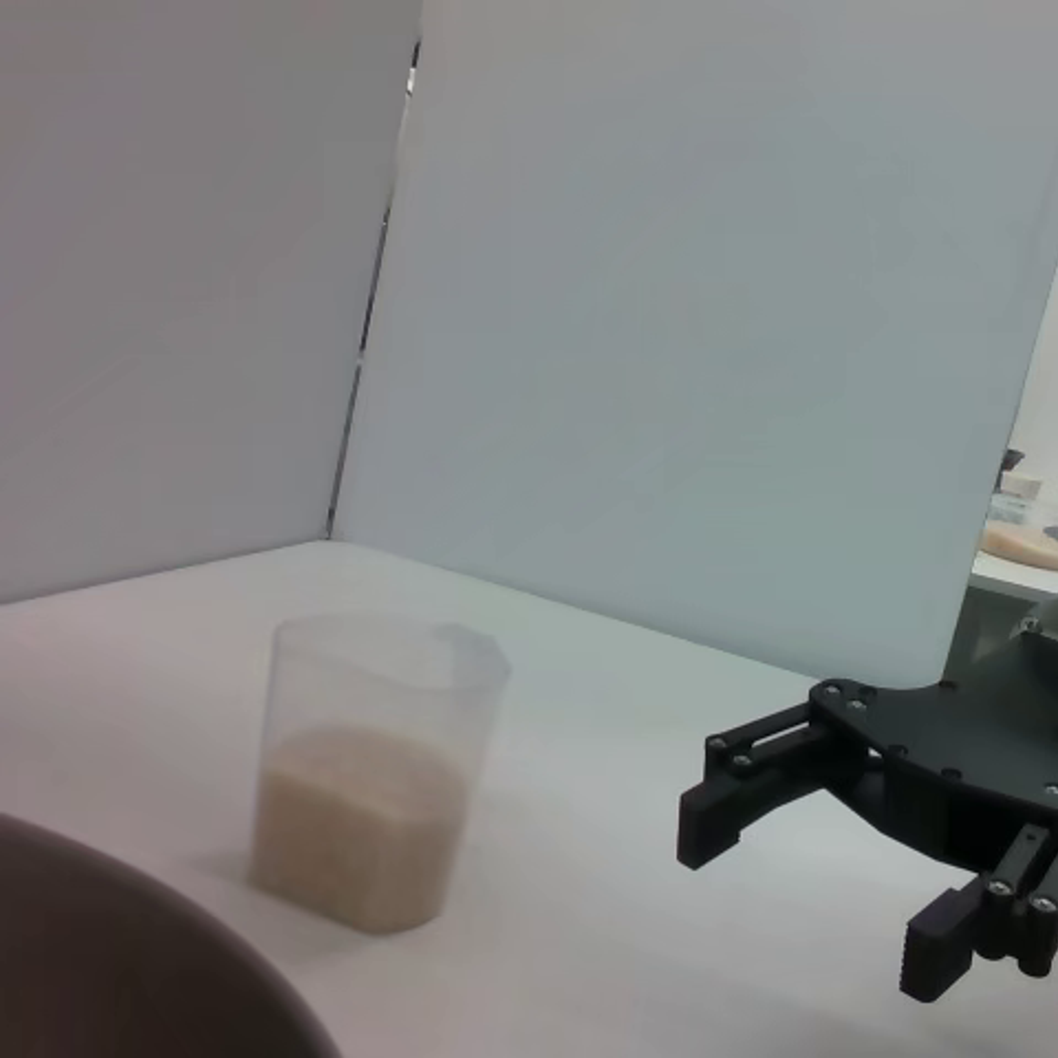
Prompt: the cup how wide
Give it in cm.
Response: Approximately 6.2 centimeters

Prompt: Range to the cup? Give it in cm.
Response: Approximately 37.4 centimeters

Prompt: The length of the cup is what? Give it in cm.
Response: Approximately 9.2 centimeters

